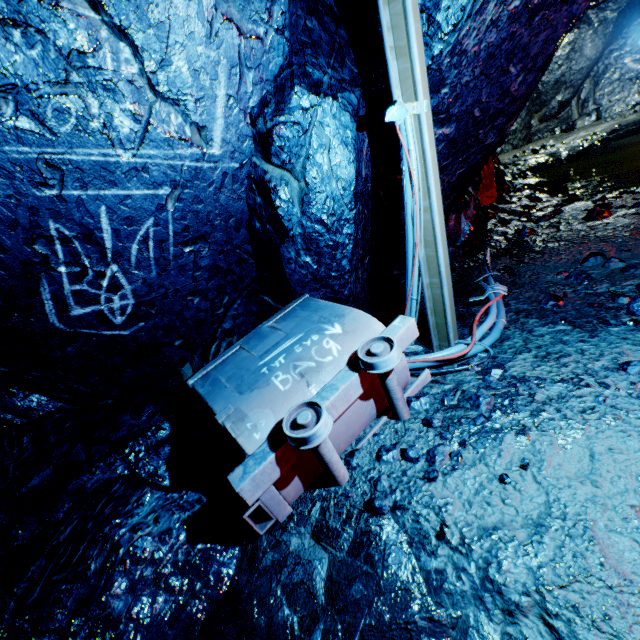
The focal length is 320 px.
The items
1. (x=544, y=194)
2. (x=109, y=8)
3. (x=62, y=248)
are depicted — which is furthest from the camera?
(x=544, y=194)

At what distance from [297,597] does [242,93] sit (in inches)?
120

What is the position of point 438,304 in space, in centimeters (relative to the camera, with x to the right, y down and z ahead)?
(101, -13, 273)

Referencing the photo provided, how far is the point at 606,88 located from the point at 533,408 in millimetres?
17305

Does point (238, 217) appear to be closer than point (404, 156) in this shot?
No

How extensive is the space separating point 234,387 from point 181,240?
4.00 ft

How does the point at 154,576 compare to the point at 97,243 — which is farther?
the point at 97,243

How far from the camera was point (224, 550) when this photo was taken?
1.97 m

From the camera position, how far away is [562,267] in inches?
142

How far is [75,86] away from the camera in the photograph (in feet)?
5.41

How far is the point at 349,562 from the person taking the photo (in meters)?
1.68

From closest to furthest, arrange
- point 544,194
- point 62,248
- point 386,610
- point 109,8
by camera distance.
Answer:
point 386,610
point 109,8
point 62,248
point 544,194

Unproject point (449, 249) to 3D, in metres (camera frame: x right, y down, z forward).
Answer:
(1.88, -1.02, 4.64)

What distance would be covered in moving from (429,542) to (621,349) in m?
1.89

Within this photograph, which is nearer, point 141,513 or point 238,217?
point 141,513

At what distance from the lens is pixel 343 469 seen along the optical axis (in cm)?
205

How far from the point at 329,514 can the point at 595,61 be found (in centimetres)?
1892

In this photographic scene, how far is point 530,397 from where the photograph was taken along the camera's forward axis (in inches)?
84.4

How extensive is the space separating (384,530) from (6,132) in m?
2.81

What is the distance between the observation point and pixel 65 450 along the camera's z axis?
104 inches

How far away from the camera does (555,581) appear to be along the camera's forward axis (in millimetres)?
1307

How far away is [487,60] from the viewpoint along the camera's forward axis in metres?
2.46

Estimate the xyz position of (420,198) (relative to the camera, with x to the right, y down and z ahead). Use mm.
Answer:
(743, -898, 2365)
